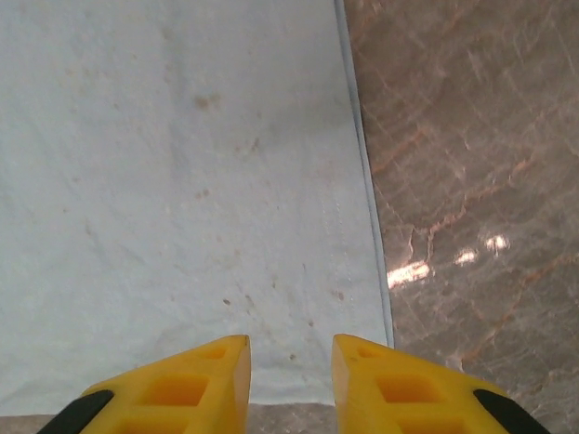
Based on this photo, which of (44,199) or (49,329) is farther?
(49,329)

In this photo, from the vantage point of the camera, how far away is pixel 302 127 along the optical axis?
0.160 m

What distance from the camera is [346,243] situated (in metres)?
0.171

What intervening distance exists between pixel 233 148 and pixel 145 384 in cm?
11.8

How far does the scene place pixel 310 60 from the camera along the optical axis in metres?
0.152

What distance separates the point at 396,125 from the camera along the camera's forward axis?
0.507 ft

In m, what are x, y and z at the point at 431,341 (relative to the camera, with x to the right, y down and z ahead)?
(0.071, 0.062, 0.180)

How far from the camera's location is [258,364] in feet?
0.646

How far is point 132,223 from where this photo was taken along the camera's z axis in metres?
0.184

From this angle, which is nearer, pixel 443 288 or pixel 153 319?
pixel 443 288

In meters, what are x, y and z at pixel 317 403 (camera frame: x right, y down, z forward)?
(0.015, 0.102, 0.199)

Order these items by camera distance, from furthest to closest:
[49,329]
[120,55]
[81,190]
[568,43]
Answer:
[49,329] → [81,190] → [120,55] → [568,43]

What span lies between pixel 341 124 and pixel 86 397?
13.2 centimetres

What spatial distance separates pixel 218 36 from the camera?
0.155 m

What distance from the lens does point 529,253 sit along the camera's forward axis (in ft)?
0.530

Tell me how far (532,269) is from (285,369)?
131 millimetres

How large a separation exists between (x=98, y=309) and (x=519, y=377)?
22.3 centimetres

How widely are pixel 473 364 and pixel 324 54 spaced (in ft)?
0.537

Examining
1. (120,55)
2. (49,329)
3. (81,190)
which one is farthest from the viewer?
(49,329)

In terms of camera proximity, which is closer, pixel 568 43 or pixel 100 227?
pixel 568 43

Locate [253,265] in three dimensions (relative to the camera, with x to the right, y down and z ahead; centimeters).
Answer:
(-1.8, 2.4, 18.1)

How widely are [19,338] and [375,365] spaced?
232mm

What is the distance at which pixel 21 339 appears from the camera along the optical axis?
0.706 ft
